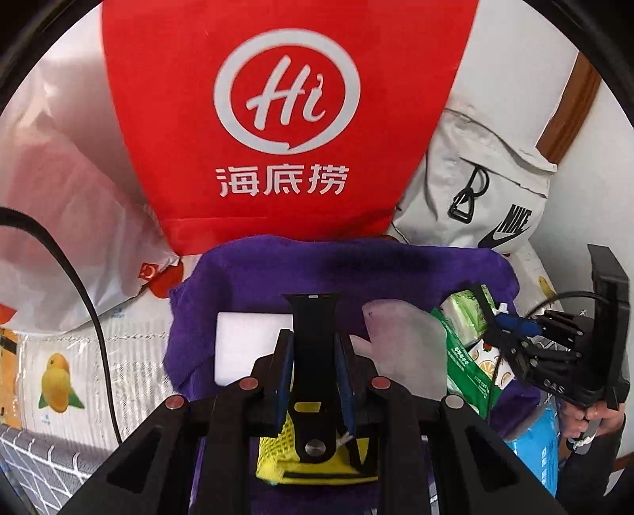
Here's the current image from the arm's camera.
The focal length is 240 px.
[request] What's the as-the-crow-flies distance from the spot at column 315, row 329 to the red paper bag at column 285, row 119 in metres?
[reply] They're about 0.122 meters apart.
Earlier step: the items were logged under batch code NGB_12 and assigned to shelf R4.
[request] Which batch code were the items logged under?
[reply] NGB_12
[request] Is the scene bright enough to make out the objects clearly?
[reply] Yes, the scene is well lit and the objects are easy to make out.
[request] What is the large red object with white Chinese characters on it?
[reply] A bag
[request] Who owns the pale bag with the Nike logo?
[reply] Can't tell from the photo
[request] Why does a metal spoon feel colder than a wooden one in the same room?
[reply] Metal conducts heat away from your hand faster than wood does.
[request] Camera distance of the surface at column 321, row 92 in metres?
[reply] About 0.111 meters from the camera.
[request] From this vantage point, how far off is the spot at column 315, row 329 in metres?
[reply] 0.120 meters, roughly.
